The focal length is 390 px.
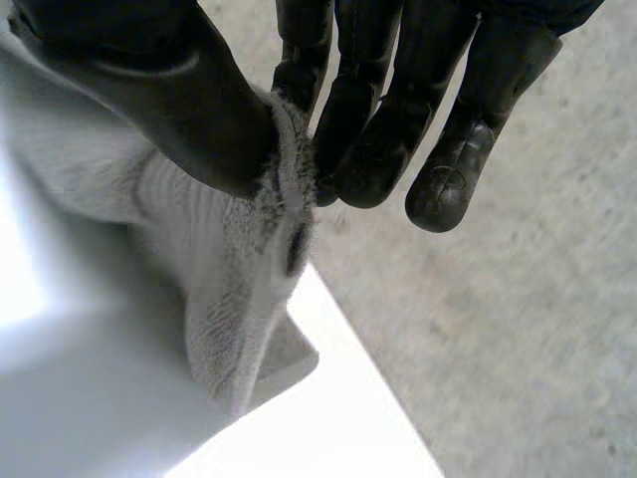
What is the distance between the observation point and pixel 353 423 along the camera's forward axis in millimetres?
424

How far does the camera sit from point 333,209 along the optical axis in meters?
0.599

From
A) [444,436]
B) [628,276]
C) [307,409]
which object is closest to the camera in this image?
[307,409]

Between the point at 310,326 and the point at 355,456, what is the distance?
0.153m

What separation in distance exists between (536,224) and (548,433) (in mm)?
275

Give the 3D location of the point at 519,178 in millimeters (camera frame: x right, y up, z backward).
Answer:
(266, 74, -509)

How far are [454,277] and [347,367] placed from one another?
0.192 meters

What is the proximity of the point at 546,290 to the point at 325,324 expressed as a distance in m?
0.290

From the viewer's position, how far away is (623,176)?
469 mm

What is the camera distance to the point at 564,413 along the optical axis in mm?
502

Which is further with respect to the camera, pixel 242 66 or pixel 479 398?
pixel 242 66

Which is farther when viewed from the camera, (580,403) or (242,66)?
(242,66)

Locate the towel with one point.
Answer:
[229, 260]

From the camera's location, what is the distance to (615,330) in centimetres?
47.9

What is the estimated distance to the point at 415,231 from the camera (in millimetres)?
557

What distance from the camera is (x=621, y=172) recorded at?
1.540 feet

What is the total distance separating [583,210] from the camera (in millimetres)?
485

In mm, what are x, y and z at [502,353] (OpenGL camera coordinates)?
(252, -158, -524)
